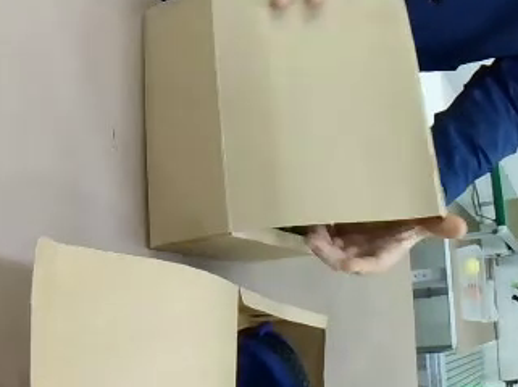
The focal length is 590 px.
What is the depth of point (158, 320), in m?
0.401
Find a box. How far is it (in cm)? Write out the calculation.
Location: (286, 120)
Edge pixels: (145, 122), (423, 112)
Span in the image = √((423 − 145)² + (122 − 112)²) = 278 px
Real span ≈ 25.4 cm
Depth = focal length × real span / span in the image = 590 × 25.4 / 278 = 53.9 cm
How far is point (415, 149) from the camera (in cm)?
50.3
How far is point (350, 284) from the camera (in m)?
0.915
